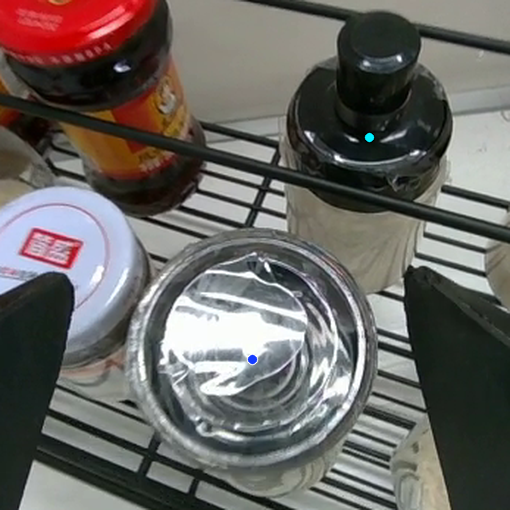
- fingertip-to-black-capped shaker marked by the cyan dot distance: 2.9 inches
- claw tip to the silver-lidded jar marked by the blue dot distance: 1.0 inches
